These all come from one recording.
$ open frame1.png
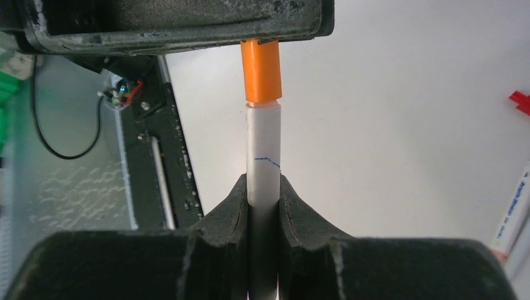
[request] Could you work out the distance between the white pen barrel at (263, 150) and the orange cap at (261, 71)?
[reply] 28 mm
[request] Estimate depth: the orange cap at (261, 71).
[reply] 93 mm
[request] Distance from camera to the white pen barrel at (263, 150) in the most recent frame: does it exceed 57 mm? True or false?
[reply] true
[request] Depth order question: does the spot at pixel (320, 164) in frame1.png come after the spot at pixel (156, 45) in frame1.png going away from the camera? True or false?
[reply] true
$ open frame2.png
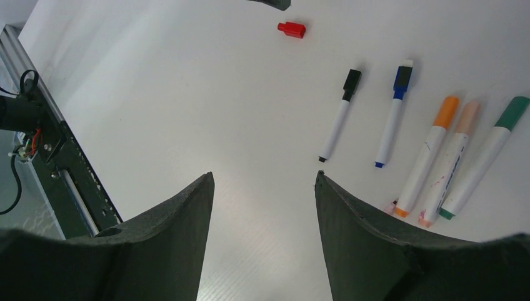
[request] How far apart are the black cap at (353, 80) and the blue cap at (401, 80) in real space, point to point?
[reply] 48 mm
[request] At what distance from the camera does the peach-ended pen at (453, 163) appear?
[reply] 241 mm
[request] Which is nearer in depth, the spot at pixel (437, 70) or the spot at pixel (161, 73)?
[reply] the spot at pixel (437, 70)
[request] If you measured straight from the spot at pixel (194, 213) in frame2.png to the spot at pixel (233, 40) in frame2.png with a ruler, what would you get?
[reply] 315 mm
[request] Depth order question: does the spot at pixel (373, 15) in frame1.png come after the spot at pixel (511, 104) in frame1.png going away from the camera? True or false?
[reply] true
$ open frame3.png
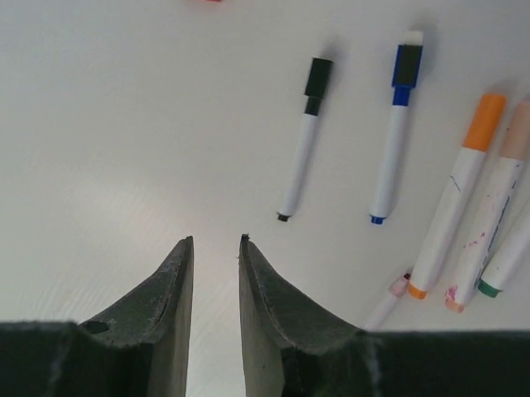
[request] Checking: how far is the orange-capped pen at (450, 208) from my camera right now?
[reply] 242 mm
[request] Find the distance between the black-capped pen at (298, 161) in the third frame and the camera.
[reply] 268 mm
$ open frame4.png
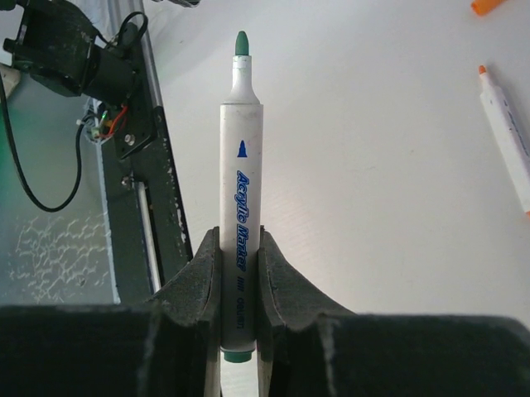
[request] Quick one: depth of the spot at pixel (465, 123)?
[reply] 260 mm
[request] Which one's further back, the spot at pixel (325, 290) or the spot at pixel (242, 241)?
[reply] the spot at pixel (325, 290)
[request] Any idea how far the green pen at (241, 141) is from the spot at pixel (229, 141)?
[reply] 4 mm
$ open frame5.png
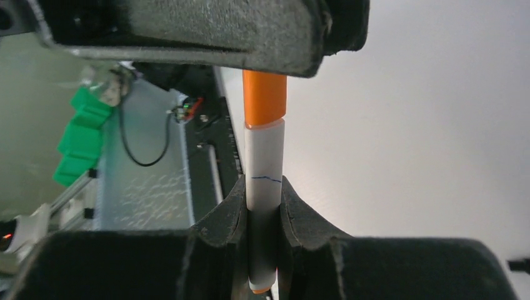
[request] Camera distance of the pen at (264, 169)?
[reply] 100 mm
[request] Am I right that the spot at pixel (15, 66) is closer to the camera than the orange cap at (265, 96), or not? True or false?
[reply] false
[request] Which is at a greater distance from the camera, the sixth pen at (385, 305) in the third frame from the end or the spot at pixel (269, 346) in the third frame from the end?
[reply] the sixth pen at (385, 305) in the third frame from the end
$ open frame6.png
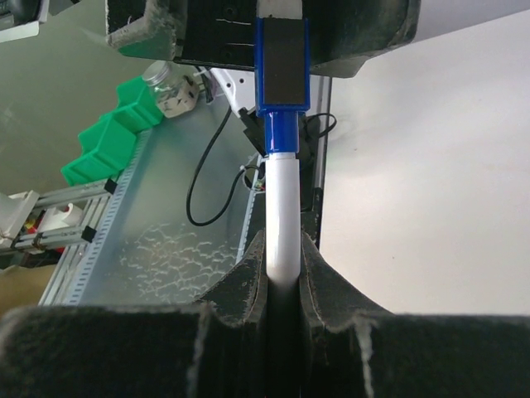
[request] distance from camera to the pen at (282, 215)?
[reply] 92 mm
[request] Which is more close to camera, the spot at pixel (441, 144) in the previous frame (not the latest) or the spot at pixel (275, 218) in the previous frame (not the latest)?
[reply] the spot at pixel (275, 218) in the previous frame (not the latest)
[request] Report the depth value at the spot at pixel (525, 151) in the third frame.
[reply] 230 mm
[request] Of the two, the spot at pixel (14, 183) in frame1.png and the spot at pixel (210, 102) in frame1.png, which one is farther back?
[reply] the spot at pixel (14, 183) in frame1.png
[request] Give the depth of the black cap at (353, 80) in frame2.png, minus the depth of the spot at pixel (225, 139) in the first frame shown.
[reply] -100 mm
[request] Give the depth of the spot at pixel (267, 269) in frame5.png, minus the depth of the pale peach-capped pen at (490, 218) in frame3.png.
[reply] -129 mm
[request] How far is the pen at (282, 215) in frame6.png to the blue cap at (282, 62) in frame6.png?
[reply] 40 mm
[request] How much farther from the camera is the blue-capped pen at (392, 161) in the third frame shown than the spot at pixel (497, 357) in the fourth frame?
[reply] 217 mm
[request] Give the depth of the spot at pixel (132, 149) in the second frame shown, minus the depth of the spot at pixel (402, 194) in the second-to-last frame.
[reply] 146 mm
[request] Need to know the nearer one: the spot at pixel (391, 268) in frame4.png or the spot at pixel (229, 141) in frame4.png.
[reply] the spot at pixel (229, 141) in frame4.png
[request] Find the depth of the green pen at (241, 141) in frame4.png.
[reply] 104 mm
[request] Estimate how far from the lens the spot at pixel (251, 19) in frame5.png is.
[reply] 62 mm
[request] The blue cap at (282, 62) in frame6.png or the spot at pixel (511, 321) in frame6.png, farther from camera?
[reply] the blue cap at (282, 62) in frame6.png
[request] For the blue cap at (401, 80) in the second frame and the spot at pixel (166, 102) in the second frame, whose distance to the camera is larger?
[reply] the spot at pixel (166, 102) in the second frame
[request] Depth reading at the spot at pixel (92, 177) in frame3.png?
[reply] 317 mm
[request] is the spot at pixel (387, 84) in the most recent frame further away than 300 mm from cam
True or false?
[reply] true
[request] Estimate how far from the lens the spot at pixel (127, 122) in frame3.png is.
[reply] 302 mm
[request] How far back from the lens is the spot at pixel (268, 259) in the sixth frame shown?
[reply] 97 mm
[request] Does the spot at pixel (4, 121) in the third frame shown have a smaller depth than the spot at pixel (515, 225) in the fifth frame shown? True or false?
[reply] false
